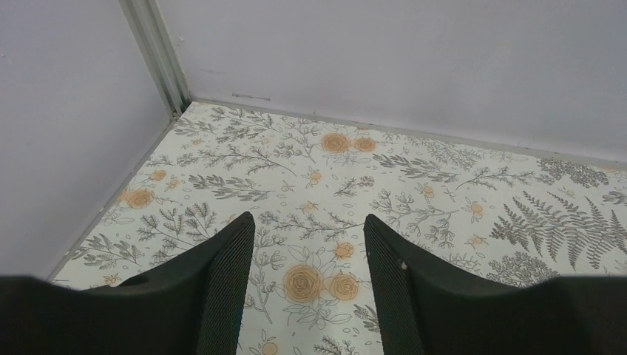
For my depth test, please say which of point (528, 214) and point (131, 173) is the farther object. point (131, 173)
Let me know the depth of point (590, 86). 14.4 inches
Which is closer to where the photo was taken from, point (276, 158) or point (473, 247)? point (473, 247)
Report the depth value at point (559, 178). 15.6 inches
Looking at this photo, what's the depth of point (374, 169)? 16.0 inches
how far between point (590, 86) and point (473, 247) 9.3 inches
